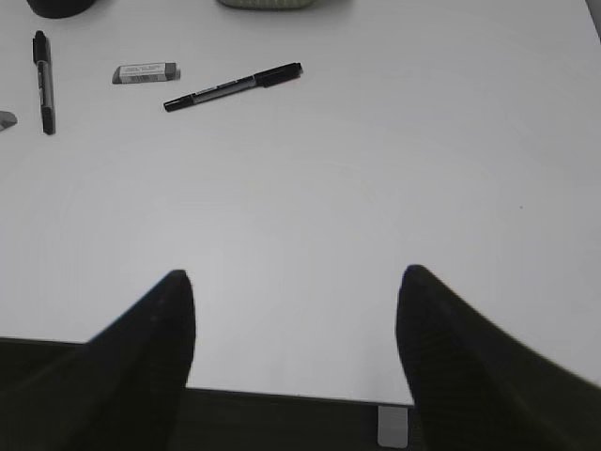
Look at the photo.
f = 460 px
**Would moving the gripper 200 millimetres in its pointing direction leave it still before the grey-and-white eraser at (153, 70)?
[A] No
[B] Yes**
[B] Yes

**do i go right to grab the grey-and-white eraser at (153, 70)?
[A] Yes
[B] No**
[B] No

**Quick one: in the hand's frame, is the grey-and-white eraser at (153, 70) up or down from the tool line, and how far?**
9 millimetres up

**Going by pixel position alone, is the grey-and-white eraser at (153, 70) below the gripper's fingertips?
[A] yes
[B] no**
[B] no

